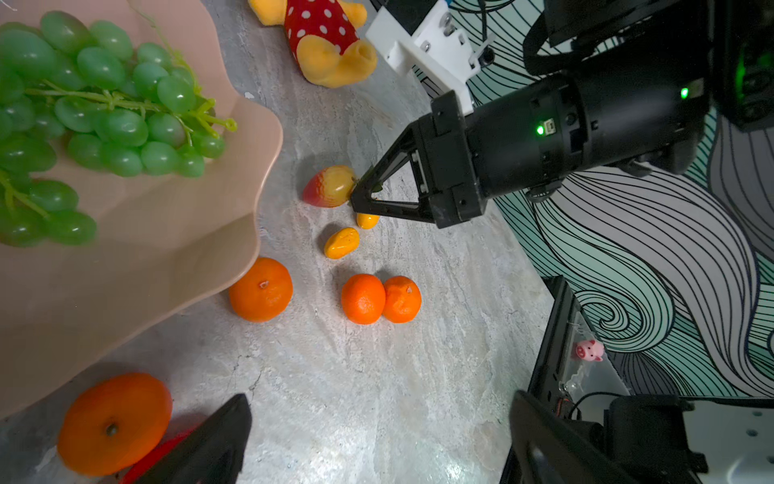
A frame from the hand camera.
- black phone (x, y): Can't see any black phone.
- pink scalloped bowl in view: Yes.
